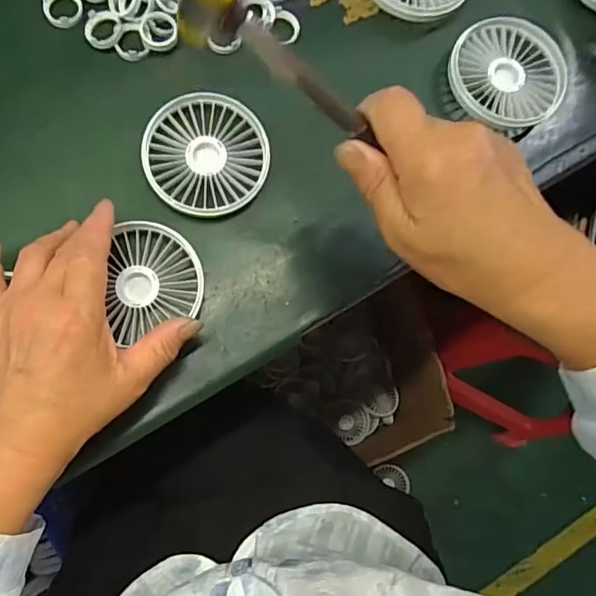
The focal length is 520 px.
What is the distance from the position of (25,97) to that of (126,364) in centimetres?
21.4

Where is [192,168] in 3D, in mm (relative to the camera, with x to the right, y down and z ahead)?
(-75, -89, 364)

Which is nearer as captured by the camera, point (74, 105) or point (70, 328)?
point (70, 328)

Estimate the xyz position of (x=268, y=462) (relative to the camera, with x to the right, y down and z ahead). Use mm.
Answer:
(-28, 153, 463)

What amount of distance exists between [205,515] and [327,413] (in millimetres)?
535

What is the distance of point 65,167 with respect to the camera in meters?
0.357

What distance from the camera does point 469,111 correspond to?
1.323 ft

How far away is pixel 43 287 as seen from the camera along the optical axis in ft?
0.932

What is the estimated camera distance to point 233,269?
36.2cm

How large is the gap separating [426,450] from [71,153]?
0.909 metres

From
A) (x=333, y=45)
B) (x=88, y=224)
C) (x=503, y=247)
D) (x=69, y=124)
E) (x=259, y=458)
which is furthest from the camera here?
(x=259, y=458)

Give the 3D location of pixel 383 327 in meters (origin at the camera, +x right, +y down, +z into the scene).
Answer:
(0.152, 0.057, 0.960)

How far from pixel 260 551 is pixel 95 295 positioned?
23.7cm

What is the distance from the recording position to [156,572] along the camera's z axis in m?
0.381

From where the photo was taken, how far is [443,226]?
255mm

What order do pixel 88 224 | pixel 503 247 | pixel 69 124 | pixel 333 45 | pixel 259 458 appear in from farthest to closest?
pixel 259 458, pixel 333 45, pixel 69 124, pixel 88 224, pixel 503 247

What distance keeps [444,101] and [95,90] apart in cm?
25.6

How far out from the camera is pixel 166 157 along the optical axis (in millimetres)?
362

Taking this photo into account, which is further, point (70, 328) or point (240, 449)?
point (240, 449)

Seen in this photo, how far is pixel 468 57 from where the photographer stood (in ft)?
1.347

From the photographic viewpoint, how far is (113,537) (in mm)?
439

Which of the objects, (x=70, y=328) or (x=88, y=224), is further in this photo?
(x=88, y=224)

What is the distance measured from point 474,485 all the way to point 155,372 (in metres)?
0.931
